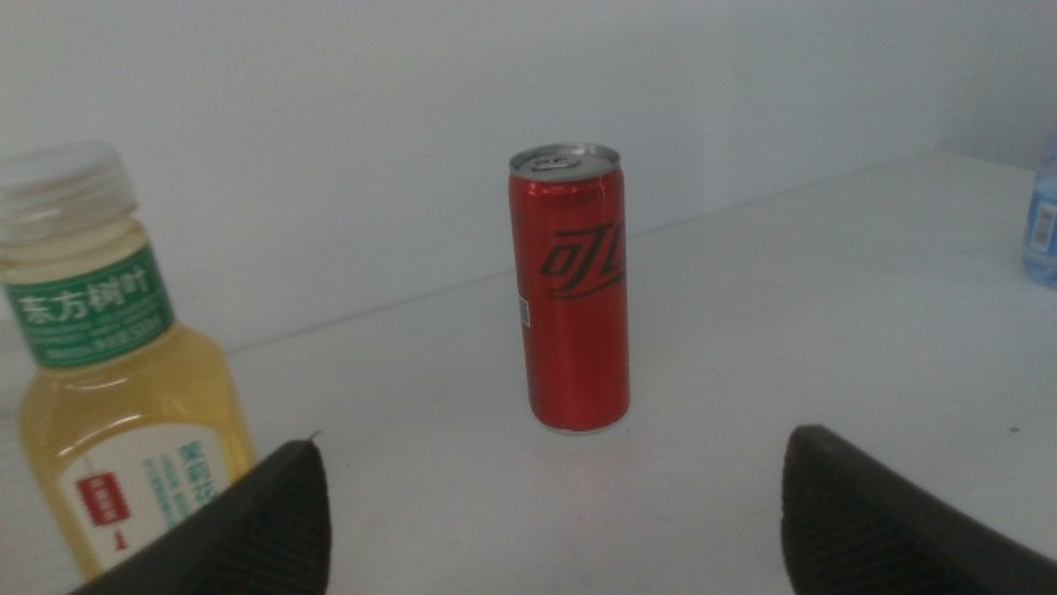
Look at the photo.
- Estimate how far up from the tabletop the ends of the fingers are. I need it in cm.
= 16.9
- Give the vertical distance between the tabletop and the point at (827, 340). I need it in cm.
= 0.0
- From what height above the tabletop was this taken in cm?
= 24.8
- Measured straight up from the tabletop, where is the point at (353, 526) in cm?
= 0.0
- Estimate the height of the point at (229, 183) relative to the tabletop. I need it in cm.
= 11.9
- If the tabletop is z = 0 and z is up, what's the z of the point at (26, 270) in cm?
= 18.1
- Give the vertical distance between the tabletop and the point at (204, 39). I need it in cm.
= 20.9
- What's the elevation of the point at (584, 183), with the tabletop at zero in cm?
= 14.6
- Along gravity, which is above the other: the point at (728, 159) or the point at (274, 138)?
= point at (274, 138)
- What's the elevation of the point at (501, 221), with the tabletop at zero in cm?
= 4.5
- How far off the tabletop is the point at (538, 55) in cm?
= 16.4
